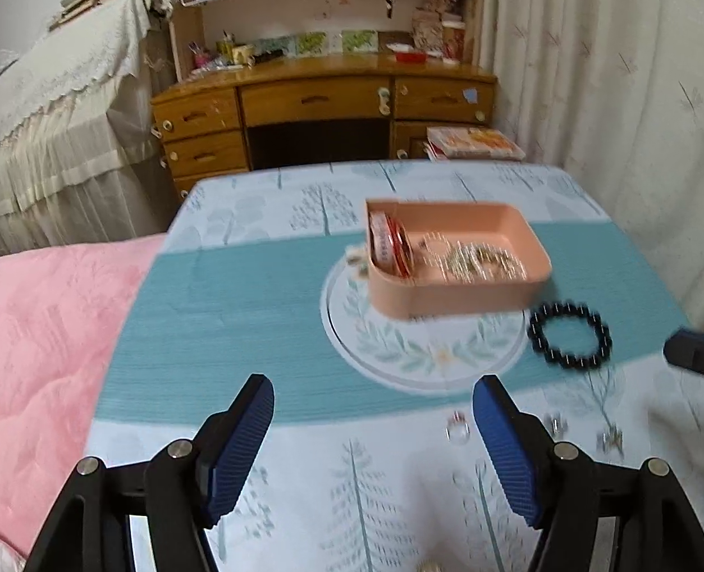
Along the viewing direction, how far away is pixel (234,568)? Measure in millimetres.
Roughly 164 millimetres
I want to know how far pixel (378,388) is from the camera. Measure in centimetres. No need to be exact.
Roughly 27 centimetres
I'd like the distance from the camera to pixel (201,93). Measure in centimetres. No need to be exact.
Roughly 95 centimetres
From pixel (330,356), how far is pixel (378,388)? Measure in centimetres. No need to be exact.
Roughly 5 centimetres
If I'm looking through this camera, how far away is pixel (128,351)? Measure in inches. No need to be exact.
Roughly 12 inches
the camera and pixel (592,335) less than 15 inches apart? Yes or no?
Yes
